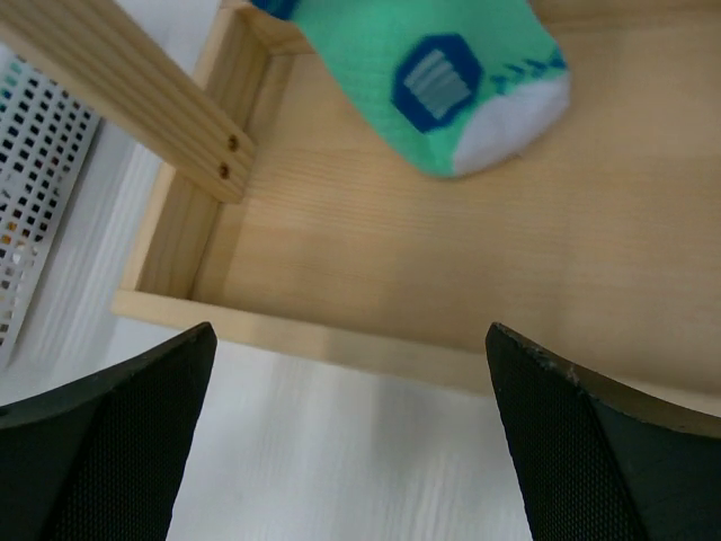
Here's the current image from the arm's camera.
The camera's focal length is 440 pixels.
(1) If I wanted my jaws lined up with the white basket @ <46, 126>, how far would I slide sideways?
Solution: 23.9 centimetres left
(2) Are you pointing at the mint sock @ <459, 81> closely enough that the miss is under 2 centimetres? (Y/N)
Solution: N
